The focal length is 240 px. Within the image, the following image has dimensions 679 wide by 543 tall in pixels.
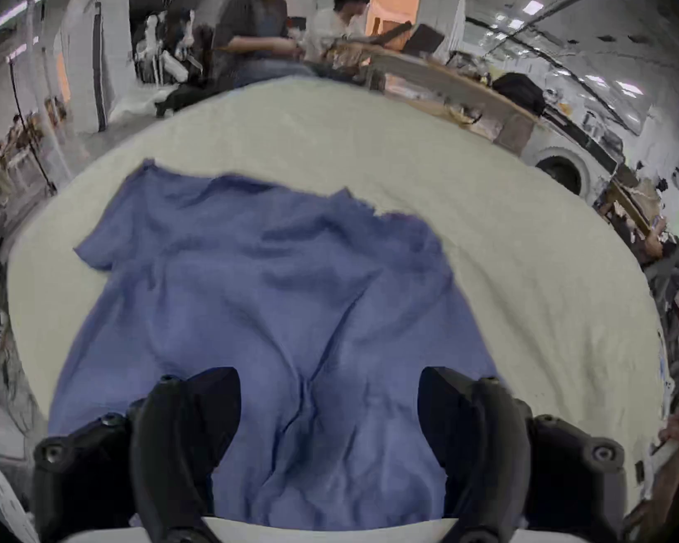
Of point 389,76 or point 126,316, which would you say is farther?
point 389,76

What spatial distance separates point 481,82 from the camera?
29.25 inches

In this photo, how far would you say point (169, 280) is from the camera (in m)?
0.169

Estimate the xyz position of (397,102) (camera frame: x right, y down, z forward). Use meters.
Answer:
(0.206, -0.575, 0.658)

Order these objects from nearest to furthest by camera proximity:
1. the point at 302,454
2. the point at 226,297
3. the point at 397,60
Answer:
1. the point at 302,454
2. the point at 226,297
3. the point at 397,60

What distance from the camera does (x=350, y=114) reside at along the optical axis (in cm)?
45.9

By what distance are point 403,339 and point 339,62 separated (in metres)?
1.685

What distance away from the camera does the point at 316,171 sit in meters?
0.290

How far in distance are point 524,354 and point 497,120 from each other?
4.059 feet

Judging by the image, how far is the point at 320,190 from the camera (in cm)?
26.5

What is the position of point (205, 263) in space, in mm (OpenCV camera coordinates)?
(-117, -7, 185)

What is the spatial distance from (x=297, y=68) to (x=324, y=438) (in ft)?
3.886

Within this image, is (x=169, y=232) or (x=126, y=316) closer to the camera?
(x=126, y=316)

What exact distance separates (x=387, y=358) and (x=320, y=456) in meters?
0.086

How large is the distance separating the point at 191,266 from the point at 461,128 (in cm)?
86.1

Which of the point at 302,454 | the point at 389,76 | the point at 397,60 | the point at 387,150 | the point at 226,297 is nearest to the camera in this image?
the point at 302,454

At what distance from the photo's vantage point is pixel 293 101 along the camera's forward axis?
0.476 metres

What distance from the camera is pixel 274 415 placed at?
5.24 inches

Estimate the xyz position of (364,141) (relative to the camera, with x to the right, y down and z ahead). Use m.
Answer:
(0.046, -0.225, 0.369)

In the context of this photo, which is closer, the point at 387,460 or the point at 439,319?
the point at 387,460

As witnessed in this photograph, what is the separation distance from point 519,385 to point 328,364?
185 millimetres

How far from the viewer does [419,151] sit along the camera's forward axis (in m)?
0.392

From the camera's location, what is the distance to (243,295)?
0.176 m
